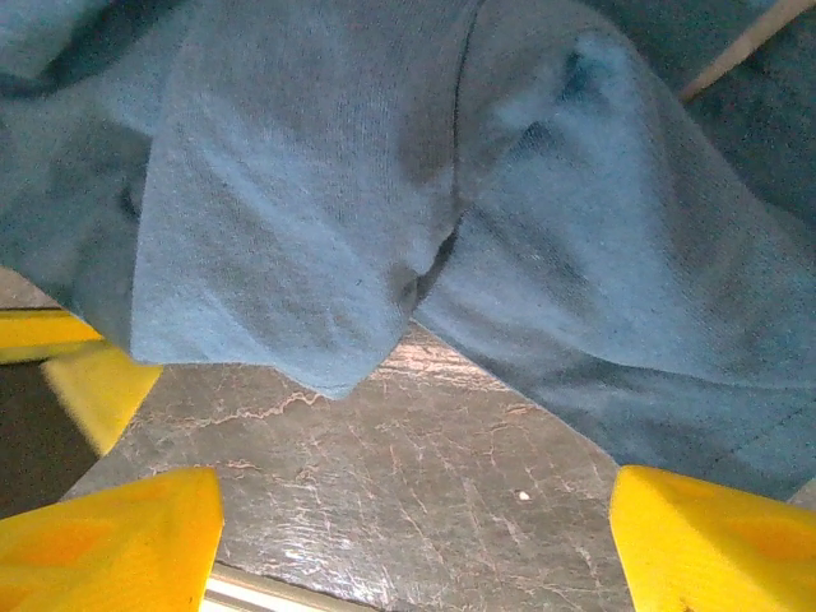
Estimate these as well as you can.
Operator: The gripper needs to line up with the cloth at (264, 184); what side-to-side move does that take? Answer in a sentence.
Robot: The lateral move that lines the hand up with the cloth is 3.0 cm to the left.
Operator: Up or down in the image to point at the cloth? Answer in a sentence.
Robot: From the wrist cam's viewpoint, getting the tool on the cloth means going up.
Operator: Depth of the cloth from the viewer? Answer in a sentence.
Robot: Seen from the camera, the cloth lies at a depth of 10.0 cm.
